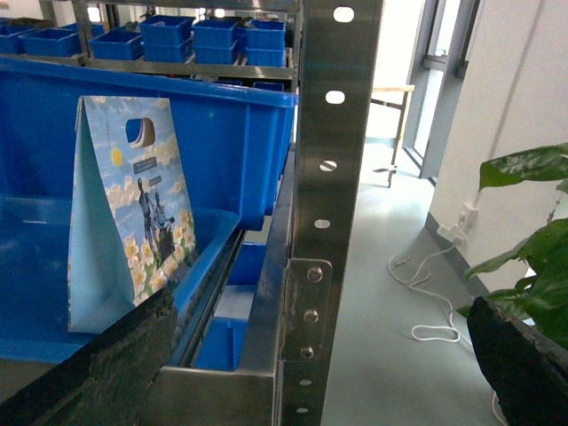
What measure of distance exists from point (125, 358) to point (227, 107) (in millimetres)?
350

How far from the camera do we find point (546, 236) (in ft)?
2.649

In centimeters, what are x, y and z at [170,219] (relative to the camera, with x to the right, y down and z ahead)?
(-10.1, -0.1, 29.3)

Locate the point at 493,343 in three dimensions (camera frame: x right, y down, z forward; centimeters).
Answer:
(5.0, 3.1, 8.8)

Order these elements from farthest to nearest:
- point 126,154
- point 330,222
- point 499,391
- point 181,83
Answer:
point 181,83 → point 330,222 → point 126,154 → point 499,391

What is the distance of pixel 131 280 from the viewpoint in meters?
0.222

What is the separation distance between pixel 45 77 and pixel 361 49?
1.158ft

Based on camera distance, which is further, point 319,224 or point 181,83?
point 181,83

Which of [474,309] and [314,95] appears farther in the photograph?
[314,95]

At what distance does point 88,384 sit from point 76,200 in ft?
0.558

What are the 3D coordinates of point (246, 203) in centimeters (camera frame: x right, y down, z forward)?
(-5.6, -2.1, 43.4)

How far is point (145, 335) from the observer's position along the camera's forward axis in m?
0.080

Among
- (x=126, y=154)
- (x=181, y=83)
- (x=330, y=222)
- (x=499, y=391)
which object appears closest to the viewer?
(x=499, y=391)

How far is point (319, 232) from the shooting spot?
28.8cm

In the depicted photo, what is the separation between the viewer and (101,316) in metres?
0.237

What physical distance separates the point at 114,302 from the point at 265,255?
0.429 feet

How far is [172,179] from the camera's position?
0.303 m

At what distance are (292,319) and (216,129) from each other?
22.2 centimetres

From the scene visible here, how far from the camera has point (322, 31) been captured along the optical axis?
0.726 feet

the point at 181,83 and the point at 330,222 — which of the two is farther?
the point at 181,83

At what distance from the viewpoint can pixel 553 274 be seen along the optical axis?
0.754m

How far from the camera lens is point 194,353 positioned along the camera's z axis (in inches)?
10.31

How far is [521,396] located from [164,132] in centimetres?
28.6
